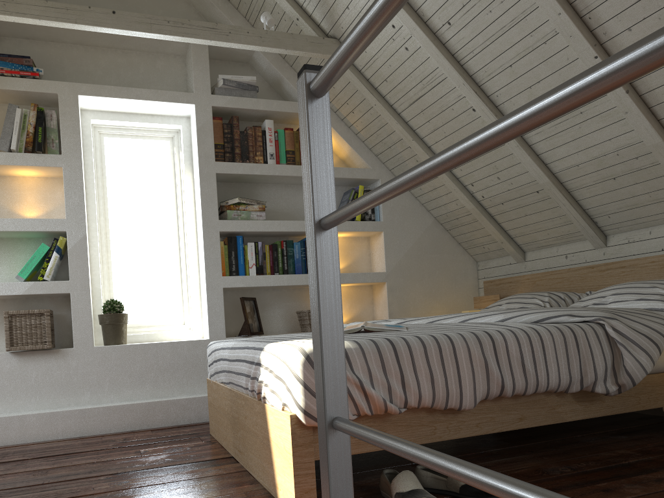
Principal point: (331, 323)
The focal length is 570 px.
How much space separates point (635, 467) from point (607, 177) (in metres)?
1.38

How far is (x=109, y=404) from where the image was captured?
9.82 ft

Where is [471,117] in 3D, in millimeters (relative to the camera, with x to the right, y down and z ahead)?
(683, -1004, 2786)

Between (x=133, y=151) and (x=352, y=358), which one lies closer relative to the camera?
(x=352, y=358)

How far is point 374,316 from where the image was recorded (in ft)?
12.5

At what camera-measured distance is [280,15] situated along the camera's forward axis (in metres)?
3.09

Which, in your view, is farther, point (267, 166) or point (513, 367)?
point (267, 166)

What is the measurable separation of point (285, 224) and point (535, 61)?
1609 millimetres

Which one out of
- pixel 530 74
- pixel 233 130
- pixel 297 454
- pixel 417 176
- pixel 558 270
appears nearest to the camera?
pixel 417 176

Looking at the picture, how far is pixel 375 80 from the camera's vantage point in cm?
303

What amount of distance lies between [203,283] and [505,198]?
5.73 ft

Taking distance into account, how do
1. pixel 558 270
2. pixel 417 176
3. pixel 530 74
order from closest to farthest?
pixel 417 176 → pixel 530 74 → pixel 558 270

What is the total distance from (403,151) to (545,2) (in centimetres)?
139

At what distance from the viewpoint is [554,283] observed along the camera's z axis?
306 cm

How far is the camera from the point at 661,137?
2.17 m

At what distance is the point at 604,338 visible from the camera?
1.79 m

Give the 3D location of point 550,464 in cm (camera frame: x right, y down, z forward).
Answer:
(70, 46, 183)

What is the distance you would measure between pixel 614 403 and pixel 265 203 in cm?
224

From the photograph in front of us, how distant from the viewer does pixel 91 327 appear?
299 centimetres

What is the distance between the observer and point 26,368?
287cm

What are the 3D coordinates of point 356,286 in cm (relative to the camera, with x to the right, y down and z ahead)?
(16, -24, 376)

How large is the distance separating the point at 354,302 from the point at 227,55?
1.69 metres
